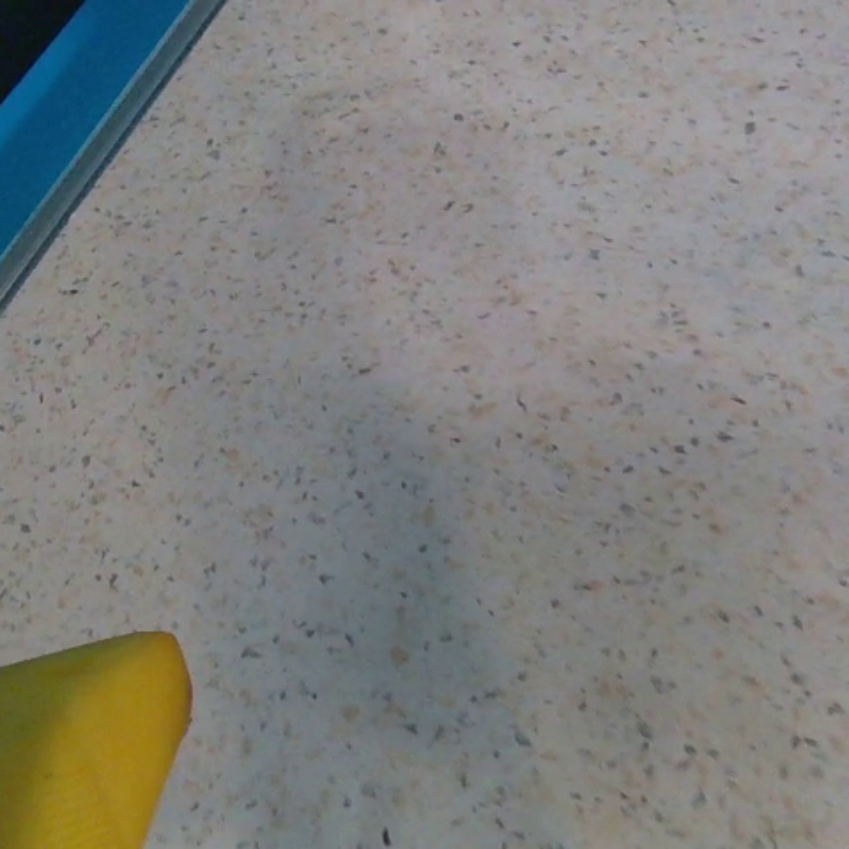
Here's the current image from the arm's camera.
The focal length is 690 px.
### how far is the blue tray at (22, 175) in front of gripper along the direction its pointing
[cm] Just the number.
19.4

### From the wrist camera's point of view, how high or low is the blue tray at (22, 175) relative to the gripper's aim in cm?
up 4.0

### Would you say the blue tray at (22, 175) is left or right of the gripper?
left

